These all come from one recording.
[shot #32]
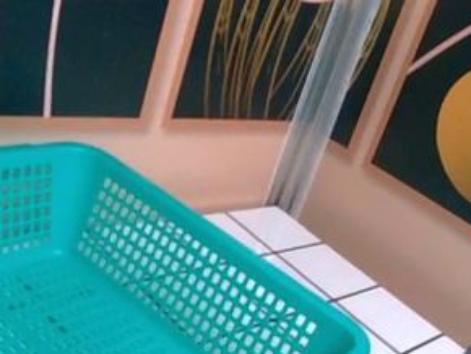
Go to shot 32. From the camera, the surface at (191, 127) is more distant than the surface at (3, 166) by 21.0 cm.
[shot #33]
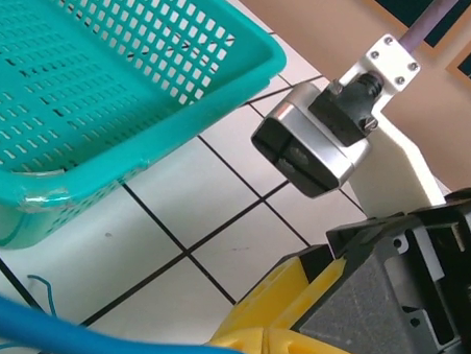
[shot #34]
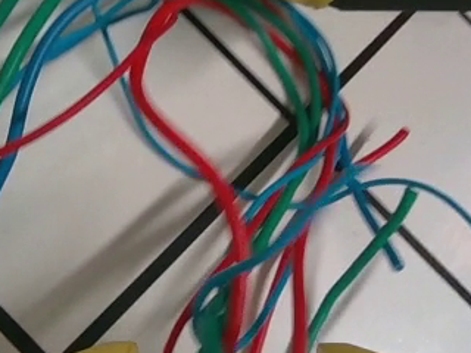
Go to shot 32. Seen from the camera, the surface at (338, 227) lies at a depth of 89.5 cm.
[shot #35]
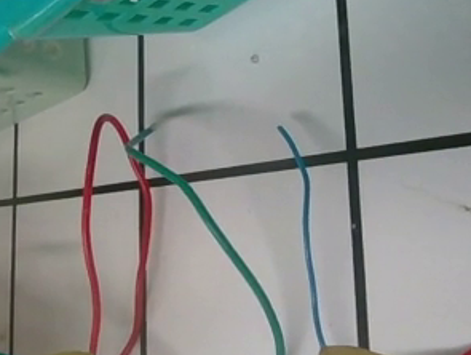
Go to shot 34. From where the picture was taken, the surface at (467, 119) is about 21.2 cm away.
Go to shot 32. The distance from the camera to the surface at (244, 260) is 53.0 cm.
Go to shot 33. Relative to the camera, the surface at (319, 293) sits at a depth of 12.5 cm.
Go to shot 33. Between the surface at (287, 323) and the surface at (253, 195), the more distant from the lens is the surface at (253, 195).
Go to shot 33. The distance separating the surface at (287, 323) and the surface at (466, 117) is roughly 54.7 cm.
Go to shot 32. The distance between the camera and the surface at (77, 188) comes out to 62.7 cm.
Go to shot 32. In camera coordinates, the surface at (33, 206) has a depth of 60.8 cm.
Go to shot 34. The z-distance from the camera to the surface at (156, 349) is 14.2 cm.
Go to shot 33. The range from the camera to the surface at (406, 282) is 13.5 cm.
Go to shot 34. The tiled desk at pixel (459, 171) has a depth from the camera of 20.2 cm.
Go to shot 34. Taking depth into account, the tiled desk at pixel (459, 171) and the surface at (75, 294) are 13.5 cm apart.
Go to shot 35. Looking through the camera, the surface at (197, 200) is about 24.4 cm away.
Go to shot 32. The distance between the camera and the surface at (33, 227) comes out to 61.5 cm.
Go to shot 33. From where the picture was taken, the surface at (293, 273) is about 17.8 cm away.
